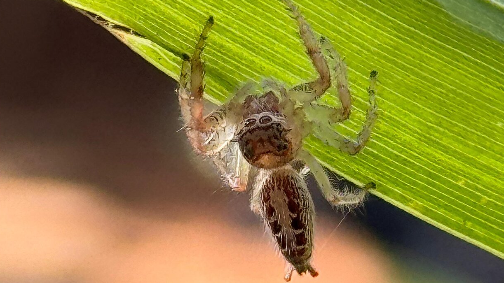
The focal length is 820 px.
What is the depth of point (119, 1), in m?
0.023
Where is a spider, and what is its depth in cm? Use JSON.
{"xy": [276, 140], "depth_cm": 3.1}
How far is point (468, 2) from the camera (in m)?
0.022
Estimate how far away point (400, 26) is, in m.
0.023
